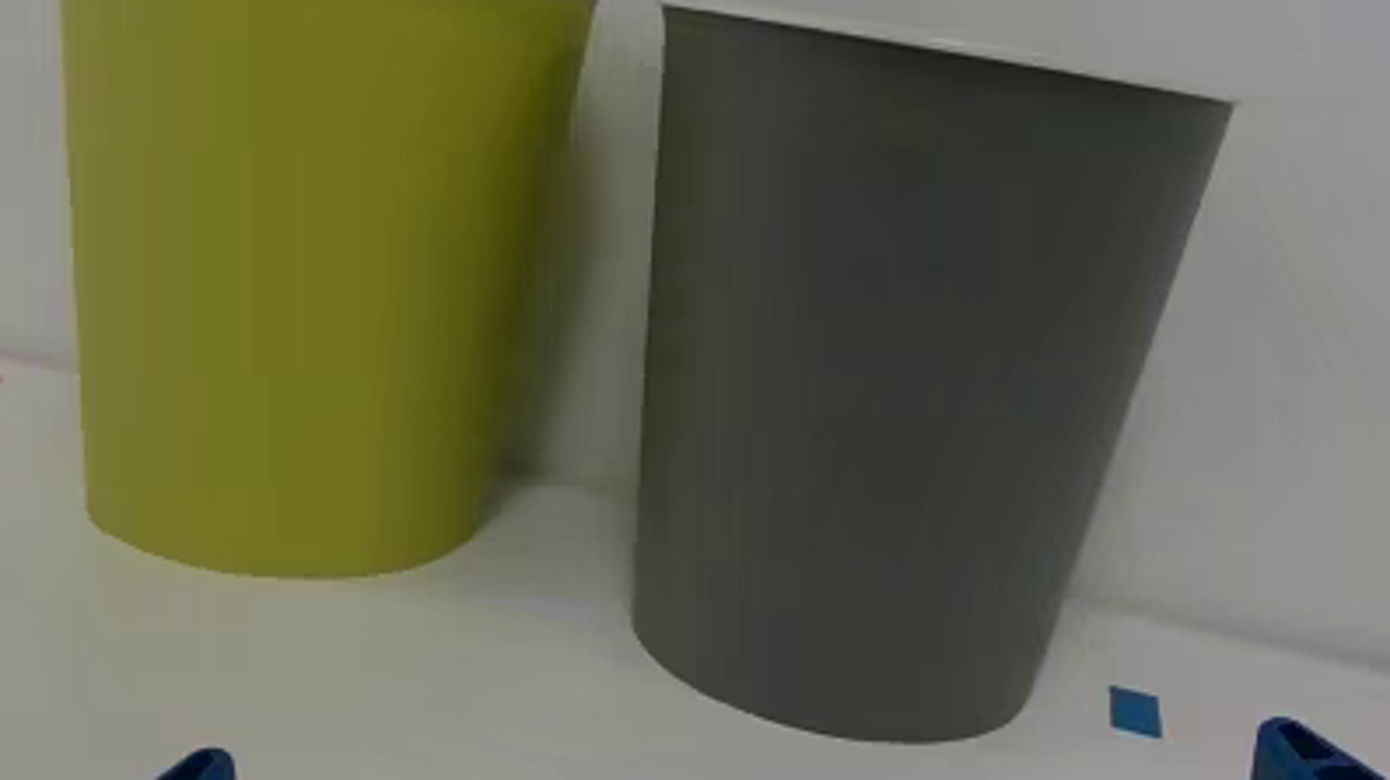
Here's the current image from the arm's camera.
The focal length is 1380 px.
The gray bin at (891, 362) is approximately 16.3 cm in width.
